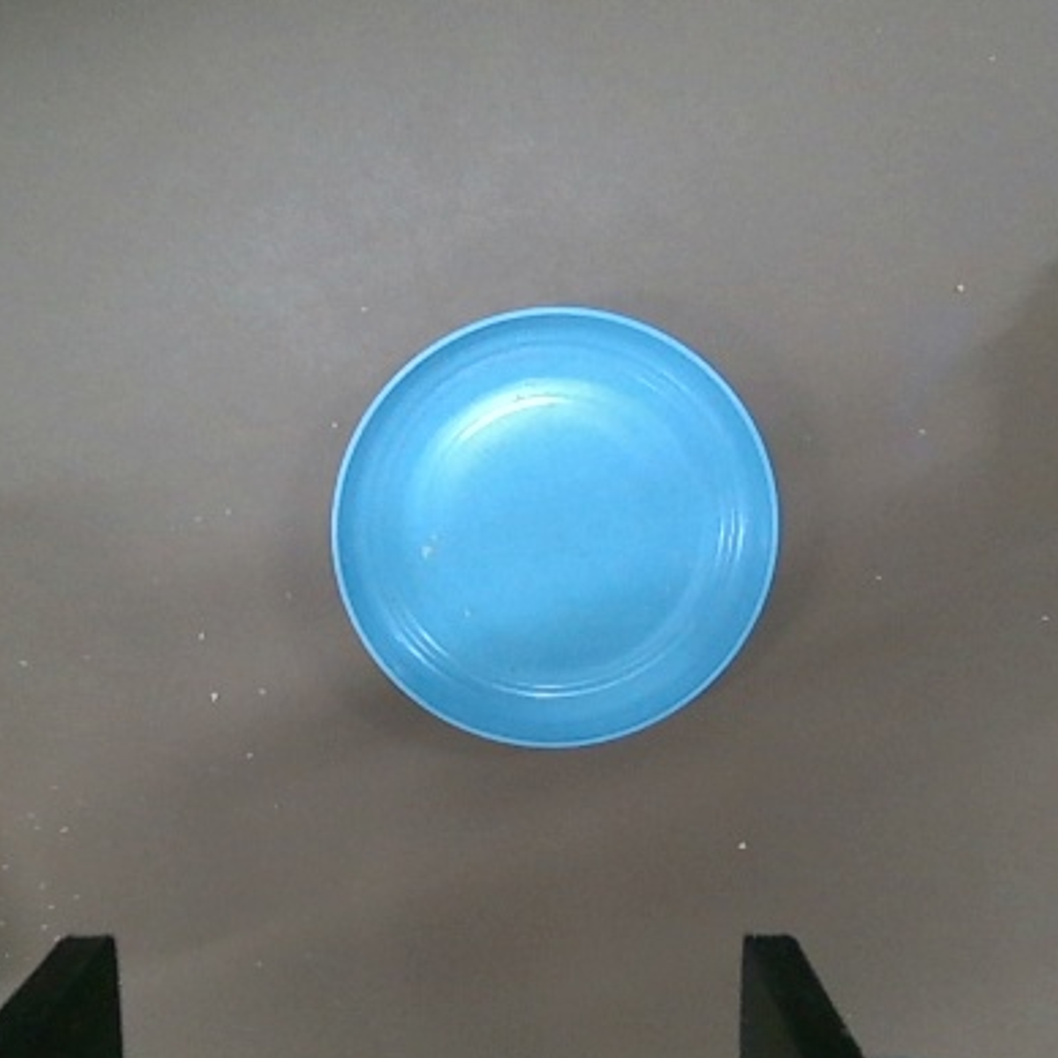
Operator: Does the blue plate fit in 500 mm of space side to side? Yes or no?
Robot: yes
Operator: Need depth of the blue plate from the camera. Use millimetres.
Robot: roughly 482 mm
